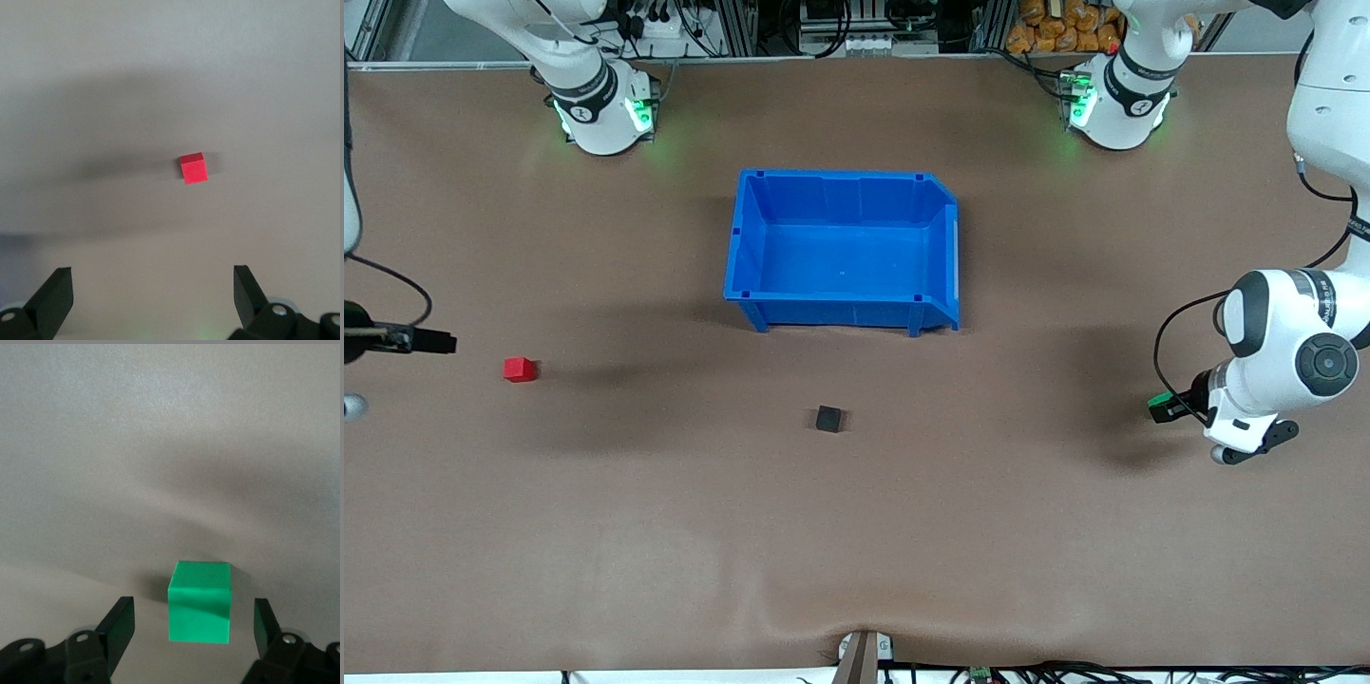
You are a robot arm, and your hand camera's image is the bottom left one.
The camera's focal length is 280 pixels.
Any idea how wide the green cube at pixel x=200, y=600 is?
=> 3.2 cm
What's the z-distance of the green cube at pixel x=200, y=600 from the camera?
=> 13.8 cm
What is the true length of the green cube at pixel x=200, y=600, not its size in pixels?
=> 4.5 cm
